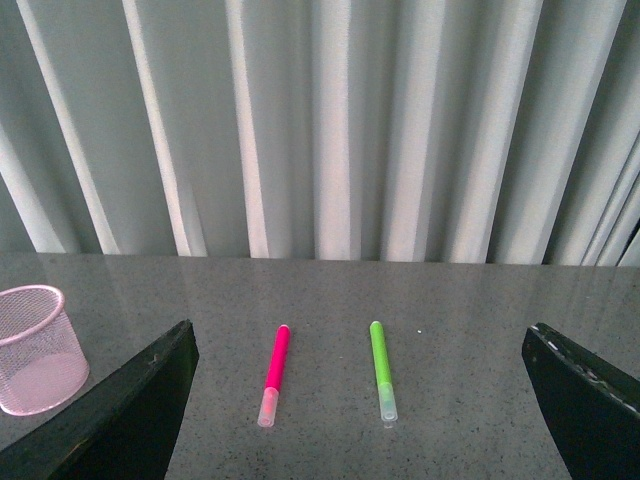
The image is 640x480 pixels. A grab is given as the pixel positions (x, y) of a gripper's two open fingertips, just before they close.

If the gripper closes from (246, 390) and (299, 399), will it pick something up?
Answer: Yes

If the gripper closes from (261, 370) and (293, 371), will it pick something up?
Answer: Yes

